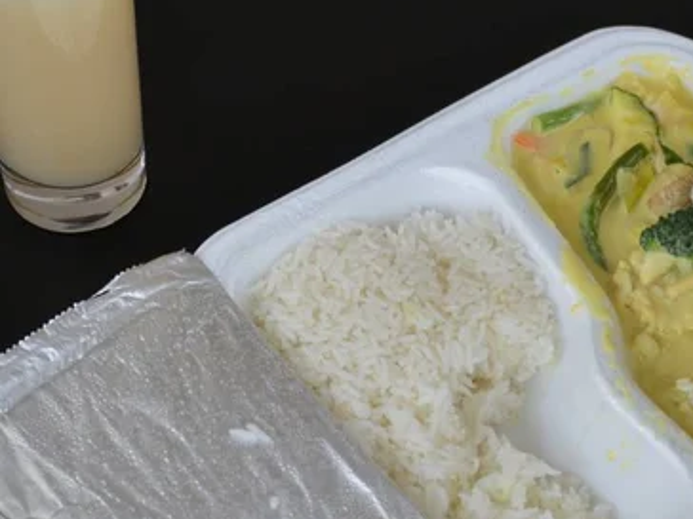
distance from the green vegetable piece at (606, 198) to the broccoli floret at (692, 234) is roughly 5 cm
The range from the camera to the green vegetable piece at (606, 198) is 67 cm.
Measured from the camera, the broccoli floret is 62 cm away.
